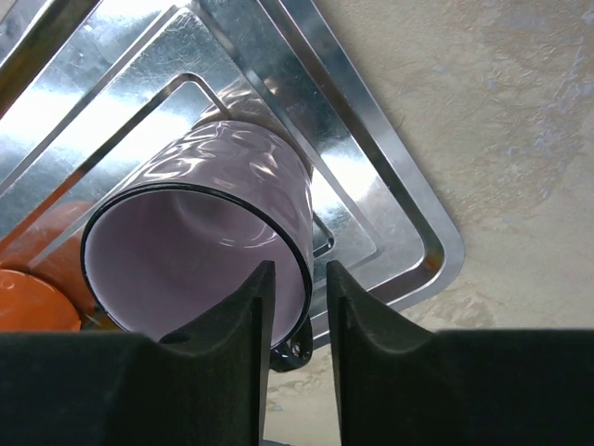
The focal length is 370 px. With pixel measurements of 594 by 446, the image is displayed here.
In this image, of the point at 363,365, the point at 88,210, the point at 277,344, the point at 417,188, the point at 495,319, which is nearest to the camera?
the point at 363,365

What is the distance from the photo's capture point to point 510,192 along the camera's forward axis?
208 millimetres

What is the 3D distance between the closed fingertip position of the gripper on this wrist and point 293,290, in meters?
0.011

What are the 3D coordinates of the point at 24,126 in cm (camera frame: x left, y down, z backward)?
(15.4, -5.6, -19.9)

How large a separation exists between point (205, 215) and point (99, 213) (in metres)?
0.094

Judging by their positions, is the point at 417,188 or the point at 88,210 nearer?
the point at 417,188

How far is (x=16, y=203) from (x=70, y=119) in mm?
77

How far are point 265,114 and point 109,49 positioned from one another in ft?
0.266

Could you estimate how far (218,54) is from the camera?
0.572 ft

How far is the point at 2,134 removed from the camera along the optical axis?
20.2cm

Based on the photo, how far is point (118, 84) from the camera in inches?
7.25

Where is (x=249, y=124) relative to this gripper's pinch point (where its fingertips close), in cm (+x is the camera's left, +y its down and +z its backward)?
(2.6, -6.8, -3.5)

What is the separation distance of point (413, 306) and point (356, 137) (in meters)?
0.134

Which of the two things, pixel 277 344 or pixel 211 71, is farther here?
pixel 211 71

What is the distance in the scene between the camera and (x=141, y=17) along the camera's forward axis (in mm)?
167

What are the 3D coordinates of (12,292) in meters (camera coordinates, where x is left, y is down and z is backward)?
(0.194, 0.043, -0.240)

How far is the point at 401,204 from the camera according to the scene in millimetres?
213

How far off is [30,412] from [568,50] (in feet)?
0.733

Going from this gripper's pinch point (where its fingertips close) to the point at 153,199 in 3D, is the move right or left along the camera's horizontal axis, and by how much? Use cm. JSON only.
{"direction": "left", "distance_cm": 7.3}

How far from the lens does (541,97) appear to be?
0.588 ft

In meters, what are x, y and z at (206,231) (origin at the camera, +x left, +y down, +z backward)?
(0.058, 0.002, -0.220)

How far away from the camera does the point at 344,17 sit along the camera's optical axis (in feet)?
0.540

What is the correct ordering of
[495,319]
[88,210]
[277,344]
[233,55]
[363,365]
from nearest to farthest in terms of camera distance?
[363,365]
[277,344]
[233,55]
[88,210]
[495,319]

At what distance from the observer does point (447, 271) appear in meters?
0.228

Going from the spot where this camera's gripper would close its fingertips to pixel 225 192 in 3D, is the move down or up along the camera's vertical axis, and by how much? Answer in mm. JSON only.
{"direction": "up", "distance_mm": 27}

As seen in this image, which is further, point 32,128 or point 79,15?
point 32,128
